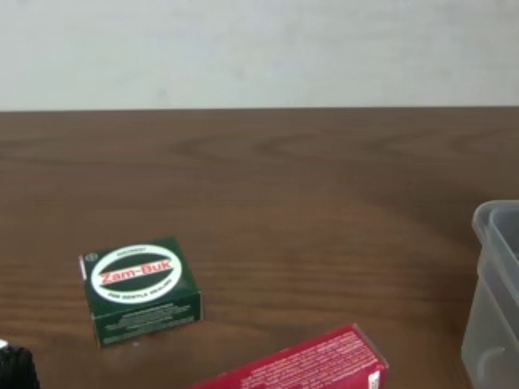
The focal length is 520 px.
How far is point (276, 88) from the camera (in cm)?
60.9
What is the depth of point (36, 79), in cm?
58.1
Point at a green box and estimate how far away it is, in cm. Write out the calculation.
Pixel: (143, 292)
Opposite edges: (89, 301), (193, 275)
Apparent size = √((193 - 89)² + (301 - 275)²) = 107 px
True size ≈ 6.3 cm
Depth = focal length × true size / apparent size = 520 × 6.3 / 107 = 30.6 cm
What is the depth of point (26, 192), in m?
0.449
